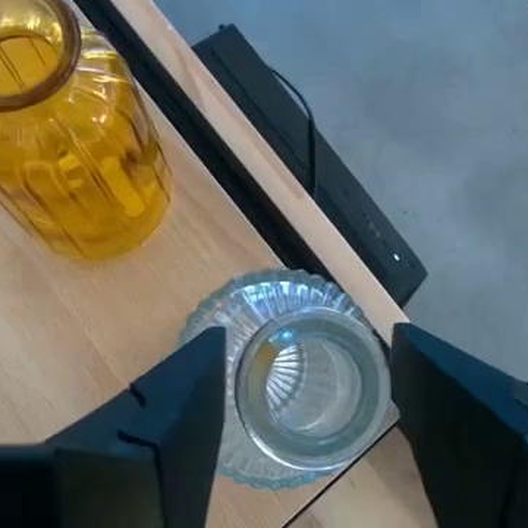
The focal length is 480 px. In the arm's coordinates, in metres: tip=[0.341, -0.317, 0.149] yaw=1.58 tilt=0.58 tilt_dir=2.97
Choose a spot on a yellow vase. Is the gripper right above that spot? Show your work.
Yellow vase: at (46, 126)
Going straight down, the gripper lands at: (313, 345)
Offset right in the image: about -0.066 m
Offset up in the image: about 0.054 m
Image right, in the arm's axes = (cos(yaw), sin(yaw)) = (cos(1.58), sin(1.58)) = (-0.009, 1.000)
Image up, in the arm's axes = (-sin(yaw), cos(yaw)) = (-1.000, -0.009)
Move = offset right * image right + offset up * image up = -0.066 * (-0.009, 1.000) + 0.054 * (-1.000, -0.009) = (-0.053, -0.066) m
Target = tip + move = (0.341, -0.317) + (-0.053, -0.066) = (0.288, -0.383) m
Distance to move = sqrt((-0.053)^2 + (-0.066)^2) = 0.085 m
Lined up (within 0.02 m)? 0.085 >= 0.02, so no
